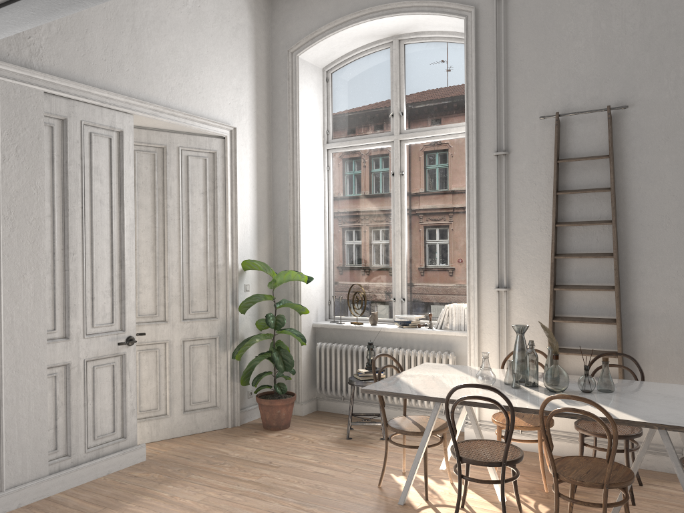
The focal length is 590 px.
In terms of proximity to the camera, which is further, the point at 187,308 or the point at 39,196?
the point at 187,308

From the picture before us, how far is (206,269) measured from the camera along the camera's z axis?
5634 mm

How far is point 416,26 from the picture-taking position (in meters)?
5.80

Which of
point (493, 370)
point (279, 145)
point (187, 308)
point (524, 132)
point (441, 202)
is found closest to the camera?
point (493, 370)

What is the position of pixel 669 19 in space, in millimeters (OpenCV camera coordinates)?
(2446, -1806, 4423)

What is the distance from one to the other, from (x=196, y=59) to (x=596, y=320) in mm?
4111

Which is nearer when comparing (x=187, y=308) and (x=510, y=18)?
(x=510, y=18)

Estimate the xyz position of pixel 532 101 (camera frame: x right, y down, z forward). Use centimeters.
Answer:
(159, -134, 494)

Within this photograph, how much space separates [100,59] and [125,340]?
2.18 meters

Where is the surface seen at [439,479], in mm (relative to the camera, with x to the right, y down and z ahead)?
(718, 1602, 4347)

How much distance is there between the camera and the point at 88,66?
4.43 m

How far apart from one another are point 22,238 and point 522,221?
3813 millimetres

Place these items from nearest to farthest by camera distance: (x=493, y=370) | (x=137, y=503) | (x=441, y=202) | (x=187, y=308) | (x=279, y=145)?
(x=137, y=503)
(x=493, y=370)
(x=187, y=308)
(x=441, y=202)
(x=279, y=145)

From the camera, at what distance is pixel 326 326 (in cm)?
624

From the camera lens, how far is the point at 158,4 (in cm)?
502

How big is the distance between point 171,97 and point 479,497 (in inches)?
158

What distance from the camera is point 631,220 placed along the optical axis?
4.57 m

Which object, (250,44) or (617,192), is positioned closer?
(617,192)

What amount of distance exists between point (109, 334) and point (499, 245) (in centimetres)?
327

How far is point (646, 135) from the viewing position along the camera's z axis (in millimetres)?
4510

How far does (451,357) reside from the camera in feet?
17.8

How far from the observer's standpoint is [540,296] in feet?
16.1

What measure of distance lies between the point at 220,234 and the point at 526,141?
2.91 meters
